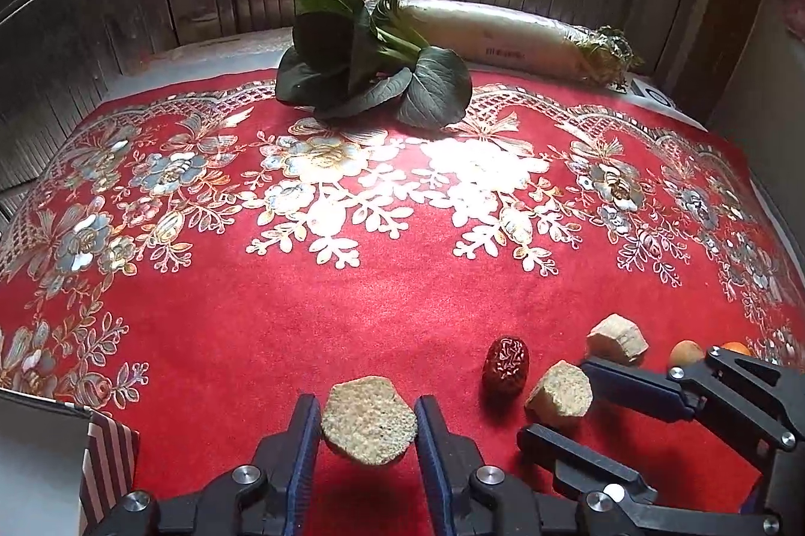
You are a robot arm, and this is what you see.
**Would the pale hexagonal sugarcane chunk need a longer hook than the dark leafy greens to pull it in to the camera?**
No.

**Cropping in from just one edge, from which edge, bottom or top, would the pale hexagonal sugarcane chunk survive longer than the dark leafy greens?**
Top.

